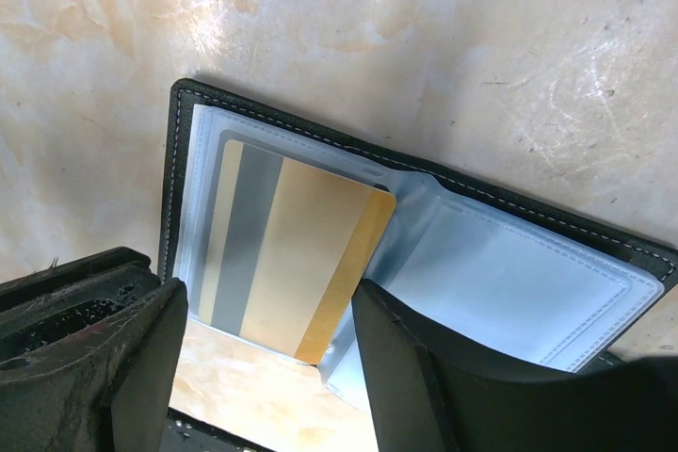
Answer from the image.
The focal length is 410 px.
**I need to know whether the card holder at <532, 278> is less than 0.1 m from the hand's fingertips.**
Yes

